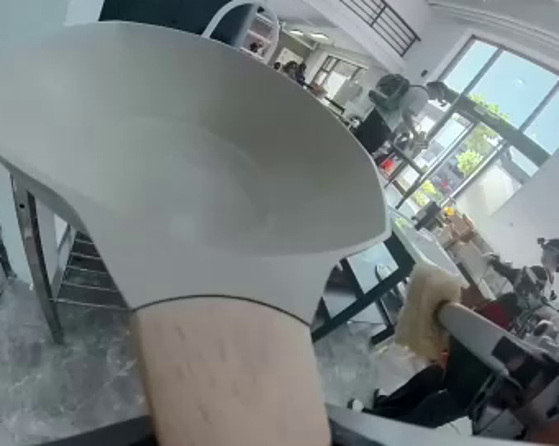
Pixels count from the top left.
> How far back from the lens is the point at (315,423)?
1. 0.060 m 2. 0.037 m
1.
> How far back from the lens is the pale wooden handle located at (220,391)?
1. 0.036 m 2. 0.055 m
2.
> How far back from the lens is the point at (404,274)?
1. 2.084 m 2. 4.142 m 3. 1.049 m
3.
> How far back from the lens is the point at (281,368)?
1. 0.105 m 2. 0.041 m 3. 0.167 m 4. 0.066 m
4.
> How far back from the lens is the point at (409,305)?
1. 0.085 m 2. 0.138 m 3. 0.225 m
3.
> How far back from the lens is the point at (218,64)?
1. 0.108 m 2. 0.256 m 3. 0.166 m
2.
